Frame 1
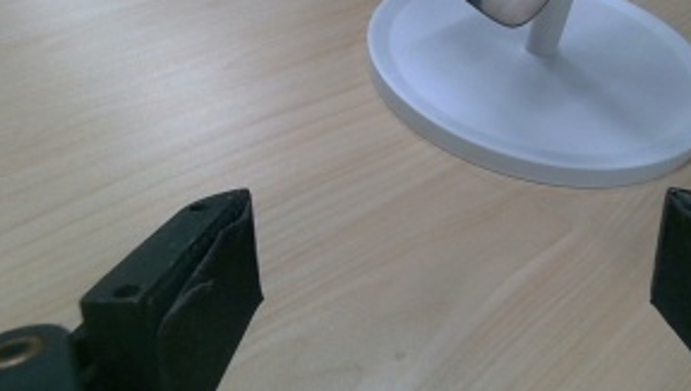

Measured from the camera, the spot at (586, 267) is 0.209 meters away.
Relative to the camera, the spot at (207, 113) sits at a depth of 0.272 meters.
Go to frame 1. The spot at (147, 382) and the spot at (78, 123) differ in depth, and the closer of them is the spot at (147, 382).
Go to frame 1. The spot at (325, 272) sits 0.208 meters from the camera.
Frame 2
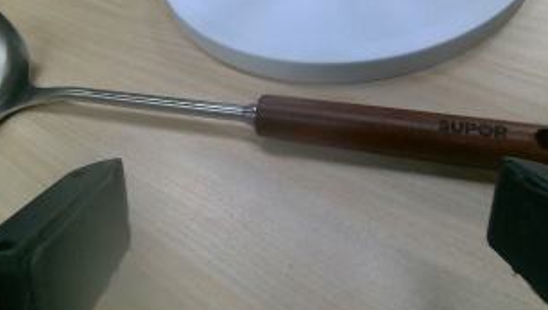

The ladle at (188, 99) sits 0.171 meters from the camera.
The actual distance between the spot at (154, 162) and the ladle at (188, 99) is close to 0.031 meters.
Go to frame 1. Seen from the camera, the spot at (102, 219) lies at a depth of 0.226 meters.
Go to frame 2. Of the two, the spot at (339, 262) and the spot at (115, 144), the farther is the spot at (115, 144).
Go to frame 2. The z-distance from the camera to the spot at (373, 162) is 0.151 meters.
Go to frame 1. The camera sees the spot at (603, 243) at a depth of 0.217 meters.
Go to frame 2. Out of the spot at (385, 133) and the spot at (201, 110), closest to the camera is the spot at (385, 133).
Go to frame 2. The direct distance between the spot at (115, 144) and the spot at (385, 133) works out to 0.117 meters.
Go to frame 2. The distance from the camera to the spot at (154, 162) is 0.166 meters.
